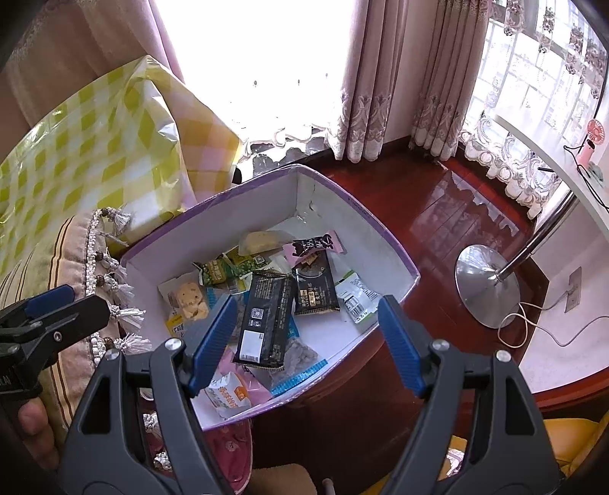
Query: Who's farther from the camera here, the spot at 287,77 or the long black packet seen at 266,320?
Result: the spot at 287,77
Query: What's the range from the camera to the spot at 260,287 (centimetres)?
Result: 29.9 cm
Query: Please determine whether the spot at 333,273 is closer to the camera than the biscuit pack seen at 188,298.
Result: no
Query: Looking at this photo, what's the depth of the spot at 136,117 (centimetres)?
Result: 30.8 cm
